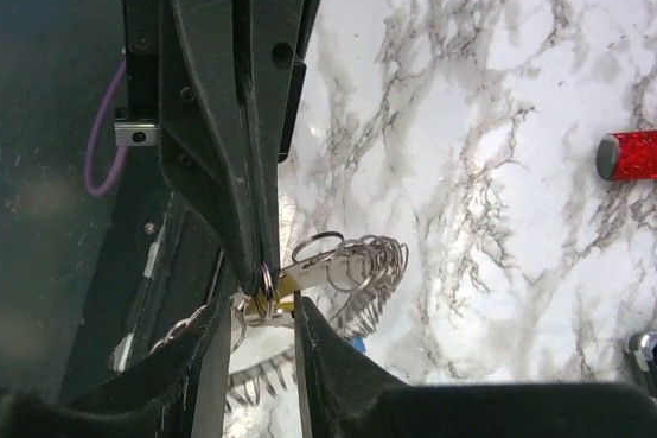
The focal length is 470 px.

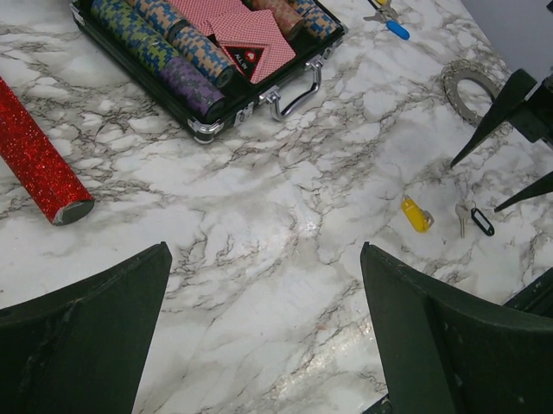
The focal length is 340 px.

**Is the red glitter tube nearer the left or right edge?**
left

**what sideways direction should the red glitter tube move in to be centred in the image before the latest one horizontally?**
left

